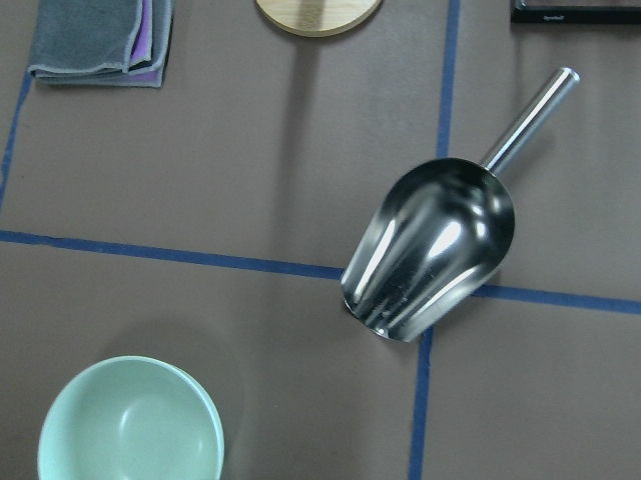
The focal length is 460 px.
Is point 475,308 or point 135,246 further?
point 135,246

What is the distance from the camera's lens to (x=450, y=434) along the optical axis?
0.35m

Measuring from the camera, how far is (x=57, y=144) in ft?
1.43

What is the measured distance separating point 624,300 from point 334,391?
0.23 m

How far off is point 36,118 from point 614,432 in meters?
0.56

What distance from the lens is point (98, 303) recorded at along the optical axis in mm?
406

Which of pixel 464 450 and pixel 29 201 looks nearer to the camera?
pixel 464 450

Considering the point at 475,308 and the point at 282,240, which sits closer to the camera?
the point at 475,308

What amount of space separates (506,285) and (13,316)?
0.43 meters

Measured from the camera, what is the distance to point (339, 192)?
395 mm

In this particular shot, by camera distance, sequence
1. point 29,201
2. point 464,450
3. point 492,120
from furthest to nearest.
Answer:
1. point 29,201
2. point 492,120
3. point 464,450

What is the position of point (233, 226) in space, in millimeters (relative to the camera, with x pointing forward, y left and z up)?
(402, 76, 10)

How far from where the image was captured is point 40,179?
0.43 m

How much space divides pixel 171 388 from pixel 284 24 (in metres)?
0.33

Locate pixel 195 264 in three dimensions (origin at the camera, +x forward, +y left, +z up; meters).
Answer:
(0.400, 0.109, -0.023)

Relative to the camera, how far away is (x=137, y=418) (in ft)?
1.24

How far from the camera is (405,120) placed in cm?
39.9

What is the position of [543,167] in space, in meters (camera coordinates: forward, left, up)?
(0.377, -0.180, 0.058)

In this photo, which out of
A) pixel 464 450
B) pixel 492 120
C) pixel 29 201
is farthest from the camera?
pixel 29 201

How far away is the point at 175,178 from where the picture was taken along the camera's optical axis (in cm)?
41.6

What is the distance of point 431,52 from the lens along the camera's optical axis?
1.333ft

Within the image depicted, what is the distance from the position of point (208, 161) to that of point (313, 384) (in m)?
0.21

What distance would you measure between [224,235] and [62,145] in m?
0.18
